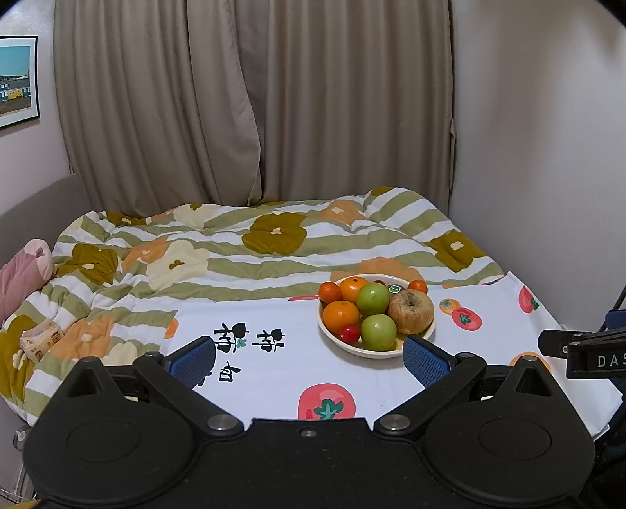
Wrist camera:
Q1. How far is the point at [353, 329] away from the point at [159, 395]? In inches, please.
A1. 14.2

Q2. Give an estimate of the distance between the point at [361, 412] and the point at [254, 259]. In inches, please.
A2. 29.8

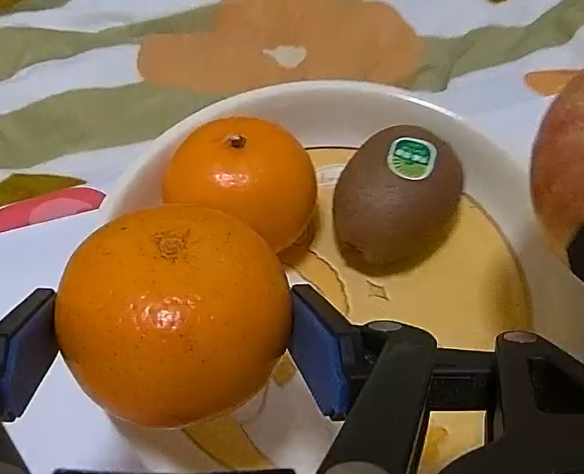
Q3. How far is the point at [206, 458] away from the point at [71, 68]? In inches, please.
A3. 19.0

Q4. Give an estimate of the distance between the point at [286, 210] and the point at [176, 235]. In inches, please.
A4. 4.2

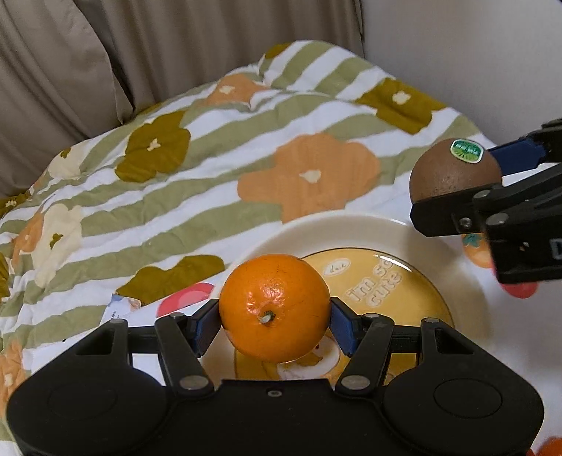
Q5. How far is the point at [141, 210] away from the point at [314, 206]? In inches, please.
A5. 15.7

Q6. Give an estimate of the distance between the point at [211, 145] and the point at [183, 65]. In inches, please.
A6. 22.8

